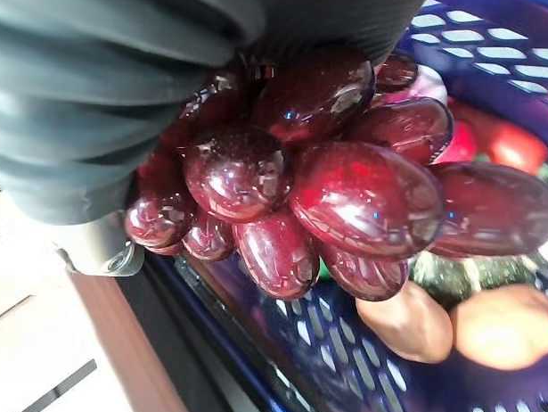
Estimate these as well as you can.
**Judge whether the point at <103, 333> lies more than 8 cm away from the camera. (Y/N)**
Y

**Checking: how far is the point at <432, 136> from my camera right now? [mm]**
Its depth is about 75 mm.

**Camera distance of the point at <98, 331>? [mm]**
That's 145 mm.

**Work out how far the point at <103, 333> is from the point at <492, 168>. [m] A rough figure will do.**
Around 0.18 m, point to point.

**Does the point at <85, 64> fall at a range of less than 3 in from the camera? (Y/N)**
Y

